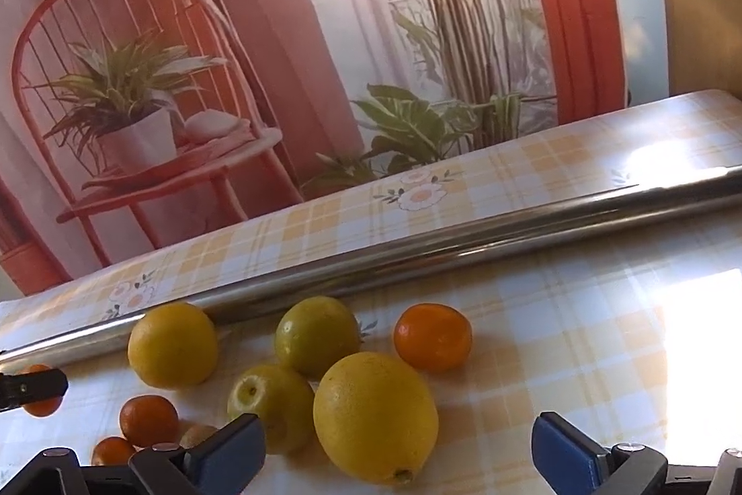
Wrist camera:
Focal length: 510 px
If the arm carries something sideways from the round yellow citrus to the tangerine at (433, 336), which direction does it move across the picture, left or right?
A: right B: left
A: right

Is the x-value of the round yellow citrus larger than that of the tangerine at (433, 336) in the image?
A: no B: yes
A: no

